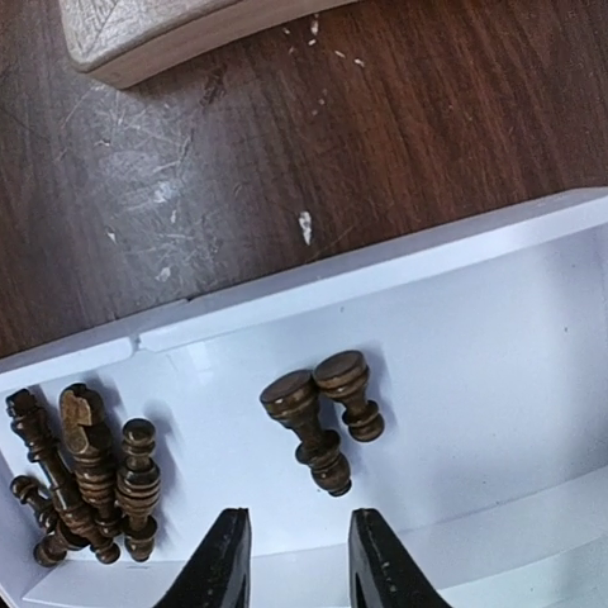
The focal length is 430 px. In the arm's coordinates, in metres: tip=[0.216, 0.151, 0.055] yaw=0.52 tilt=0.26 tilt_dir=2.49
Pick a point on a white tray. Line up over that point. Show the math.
White tray: pixel (521, 329)
Where the gripper would land: (310, 461)
Gap right in the picture ≈ 0.066 m
Gap up in the picture ≈ 0.038 m
Picture right, in the arm's axes = (cos(yaw), sin(yaw)) = (cos(0.52), sin(0.52)) = (0.868, 0.497)
Picture up, in the arm's axes = (-sin(yaw), cos(yaw)) = (-0.497, 0.868)
Move = gap right × picture right + gap up × picture up = 0.066 × (0.868, 0.497) + 0.038 × (-0.497, 0.868) = (0.038, 0.066) m
New position = tip + move = (0.216, 0.151) + (0.038, 0.066) = (0.254, 0.217) m
Length of the move = √(0.038² + 0.066²) = 0.076 m
Lined up before moving (within 0.02 m)? 0.076 ≥ 0.02, so no
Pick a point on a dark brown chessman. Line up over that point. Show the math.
Dark brown chessman: pixel (290, 399)
Where the gripper would land: (310, 461)
Gap right in the picture ≈ -0.006 m
Gap up in the picture ≈ 0.020 m
Picture right, in the arm's axes = (cos(yaw), sin(yaw)) = (cos(0.52), sin(0.52)) = (0.868, 0.497)
Picture up, in the arm's axes = (-sin(yaw), cos(yaw)) = (-0.497, 0.868)
Move = gap right × picture right + gap up × picture up = -0.006 × (0.868, 0.497) + 0.020 × (-0.497, 0.868) = (-0.015, 0.014) m
New position = tip + move = (0.216, 0.151) + (-0.015, 0.014) = (0.201, 0.165) m
Length of the move = √((-0.015)² + 0.014²) = 0.021 m
Lined up before moving (within 0.02 m)? 0.021 ≥ 0.02, so no
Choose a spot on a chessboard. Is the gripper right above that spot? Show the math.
Chessboard: pixel (122, 41)
Where the gripper would land: (310, 461)
Gap right in the picture ≈ -0.047 m
Gap up in the picture ≈ 0.123 m
Picture right, in the arm's axes = (cos(yaw), sin(yaw)) = (cos(0.52), sin(0.52)) = (0.868, 0.497)
Picture up, in the arm's axes = (-sin(yaw), cos(yaw)) = (-0.497, 0.868)
Move = gap right × picture right + gap up × picture up = -0.047 × (0.868, 0.497) + 0.123 × (-0.497, 0.868) = (-0.102, 0.083) m
New position = tip + move = (0.216, 0.151) + (-0.102, 0.083) = (0.114, 0.234) m
Length of the move = √((-0.102)² + 0.083²) = 0.132 m
Lined up (within 0.02 m)? 0.132 ≥ 0.02, so no
